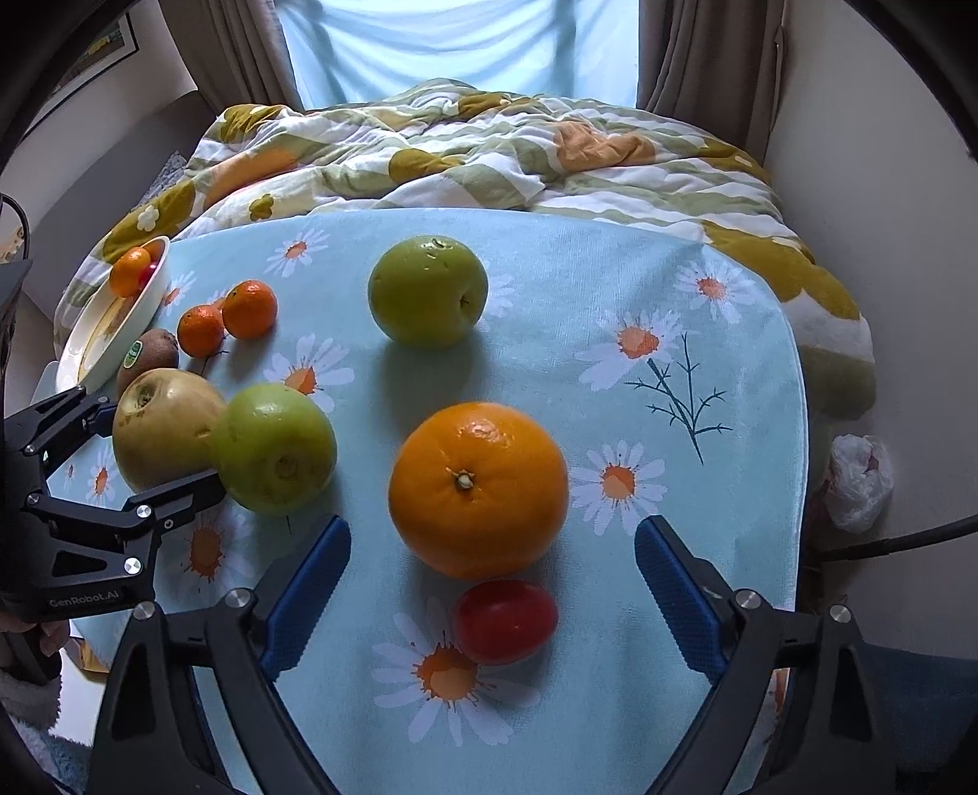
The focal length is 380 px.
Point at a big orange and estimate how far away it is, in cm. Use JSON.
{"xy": [477, 495], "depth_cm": 10.0}
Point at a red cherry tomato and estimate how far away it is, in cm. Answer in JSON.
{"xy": [504, 619], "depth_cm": 10.6}
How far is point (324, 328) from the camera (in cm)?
19.8
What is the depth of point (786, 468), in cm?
11.1
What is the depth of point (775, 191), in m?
0.657
